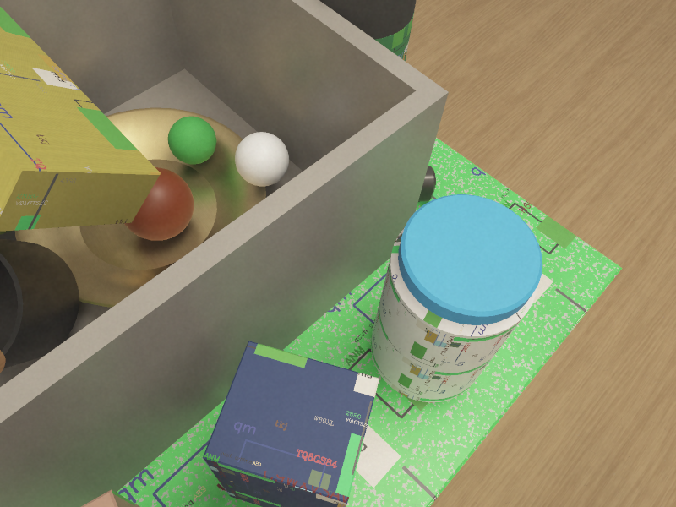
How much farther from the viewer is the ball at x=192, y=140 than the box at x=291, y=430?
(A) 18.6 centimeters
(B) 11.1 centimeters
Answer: A
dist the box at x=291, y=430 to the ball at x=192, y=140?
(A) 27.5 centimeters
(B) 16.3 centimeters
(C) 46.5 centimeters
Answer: A
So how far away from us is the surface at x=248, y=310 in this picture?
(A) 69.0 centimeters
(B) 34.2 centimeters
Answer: B
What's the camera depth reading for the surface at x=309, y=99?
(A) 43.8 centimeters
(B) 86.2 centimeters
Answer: A
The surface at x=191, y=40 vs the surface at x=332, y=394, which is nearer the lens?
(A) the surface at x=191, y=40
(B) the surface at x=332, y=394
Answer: B
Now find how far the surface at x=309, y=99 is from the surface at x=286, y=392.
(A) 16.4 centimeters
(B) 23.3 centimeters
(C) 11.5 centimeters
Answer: B
